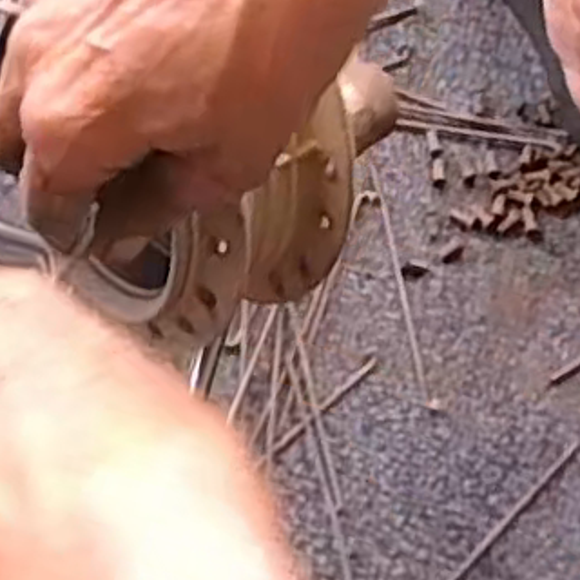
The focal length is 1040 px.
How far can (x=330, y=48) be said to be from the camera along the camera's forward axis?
0.239 metres

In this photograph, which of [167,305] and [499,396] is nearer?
[167,305]

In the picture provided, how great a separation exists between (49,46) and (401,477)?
1.530 ft

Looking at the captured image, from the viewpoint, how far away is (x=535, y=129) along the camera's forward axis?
71.8 cm

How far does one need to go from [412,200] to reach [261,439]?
18.8 centimetres

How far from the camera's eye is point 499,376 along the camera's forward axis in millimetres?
683

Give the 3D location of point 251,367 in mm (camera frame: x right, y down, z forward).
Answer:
(-25, 49, 663)

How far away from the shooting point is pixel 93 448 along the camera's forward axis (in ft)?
0.606

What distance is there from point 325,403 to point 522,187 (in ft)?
0.647

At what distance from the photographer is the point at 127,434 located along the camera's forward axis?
7.42 inches

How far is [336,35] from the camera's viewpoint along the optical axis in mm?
237

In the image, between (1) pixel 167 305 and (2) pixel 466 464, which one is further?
(2) pixel 466 464

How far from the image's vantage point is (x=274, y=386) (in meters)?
0.662

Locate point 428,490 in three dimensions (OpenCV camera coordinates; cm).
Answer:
(8.5, 12.4, 66.3)

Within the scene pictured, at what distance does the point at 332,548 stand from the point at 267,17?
0.466m

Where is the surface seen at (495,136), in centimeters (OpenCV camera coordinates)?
(13.8, -10.4, 71.4)

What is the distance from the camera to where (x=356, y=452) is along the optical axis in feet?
2.167

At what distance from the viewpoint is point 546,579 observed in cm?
66.2

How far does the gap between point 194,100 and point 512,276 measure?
0.486 metres
